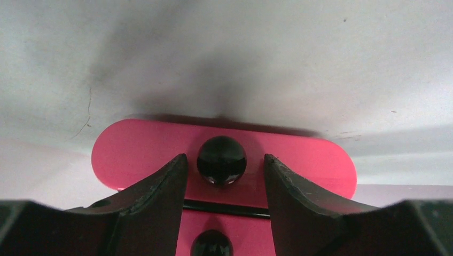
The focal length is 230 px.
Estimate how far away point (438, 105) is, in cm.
11.6
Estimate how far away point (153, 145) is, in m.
0.16
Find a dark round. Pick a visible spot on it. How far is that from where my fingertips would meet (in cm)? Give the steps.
Where the fingertips would meet: pixel (225, 156), depth ≈ 14.9 cm
Dark round: pixel (220, 160), depth ≈ 13.7 cm
Forward = object depth − fingertip depth = 13.7 − 14.9 = -1.2 cm
Right of the fingertips ≈ -0.2 cm
Down from the fingertips ≈ 0.1 cm
Straight-line distance = √(forward² + right² + down²) = √((-1.2)² + (-0.2)² + 0.1²) = 1.2 cm
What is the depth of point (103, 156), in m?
0.16
